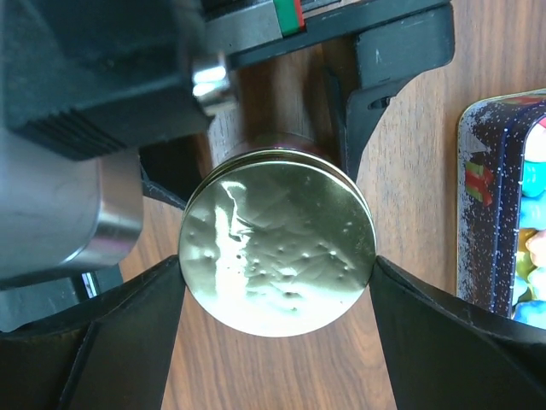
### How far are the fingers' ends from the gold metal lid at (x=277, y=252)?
Looks like 1.3 cm.

